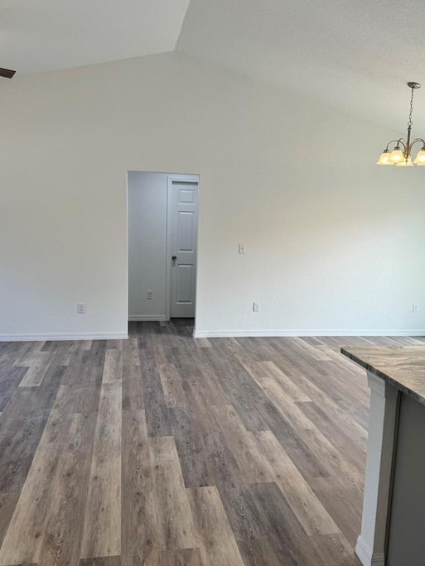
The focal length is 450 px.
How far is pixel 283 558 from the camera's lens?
1.95m

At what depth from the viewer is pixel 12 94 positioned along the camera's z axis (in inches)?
199

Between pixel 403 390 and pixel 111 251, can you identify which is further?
pixel 111 251

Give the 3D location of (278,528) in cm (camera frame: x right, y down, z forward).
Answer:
(32, 118, 215)

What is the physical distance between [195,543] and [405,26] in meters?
3.61

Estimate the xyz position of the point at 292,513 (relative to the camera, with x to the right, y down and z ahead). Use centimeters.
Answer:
(41, 117, 227)

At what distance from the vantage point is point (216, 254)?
5.63 m

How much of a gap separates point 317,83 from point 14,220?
376 centimetres

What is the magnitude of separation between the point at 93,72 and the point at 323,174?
9.84 feet

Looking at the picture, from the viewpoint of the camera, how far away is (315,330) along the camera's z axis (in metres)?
5.95

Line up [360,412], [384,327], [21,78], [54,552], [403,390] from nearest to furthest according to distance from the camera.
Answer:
1. [403,390]
2. [54,552]
3. [360,412]
4. [21,78]
5. [384,327]

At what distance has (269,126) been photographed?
5548 millimetres

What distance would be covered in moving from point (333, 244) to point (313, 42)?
2.55 meters

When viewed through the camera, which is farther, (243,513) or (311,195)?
(311,195)

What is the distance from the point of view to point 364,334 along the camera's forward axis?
6043 millimetres

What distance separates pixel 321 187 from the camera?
226 inches

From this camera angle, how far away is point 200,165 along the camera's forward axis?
18.0 feet

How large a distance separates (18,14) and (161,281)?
3.88m

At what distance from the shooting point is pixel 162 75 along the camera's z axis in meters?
5.28

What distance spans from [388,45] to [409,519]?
3.47 metres

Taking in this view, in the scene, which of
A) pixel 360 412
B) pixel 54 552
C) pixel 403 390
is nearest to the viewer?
pixel 403 390

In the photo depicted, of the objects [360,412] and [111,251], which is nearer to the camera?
[360,412]

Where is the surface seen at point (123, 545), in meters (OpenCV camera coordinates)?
(-0.40, 1.17, 2.01)
